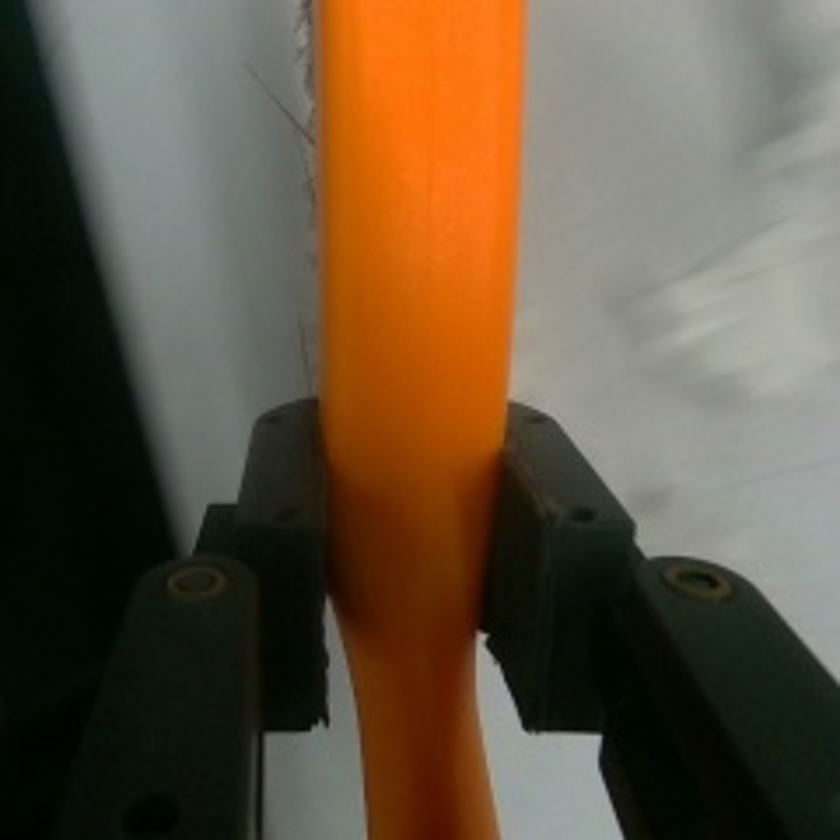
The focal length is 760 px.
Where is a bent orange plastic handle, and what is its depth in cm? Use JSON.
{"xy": [418, 57], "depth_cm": 7.8}
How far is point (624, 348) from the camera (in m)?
0.189
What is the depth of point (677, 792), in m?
0.062
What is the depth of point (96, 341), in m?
0.201
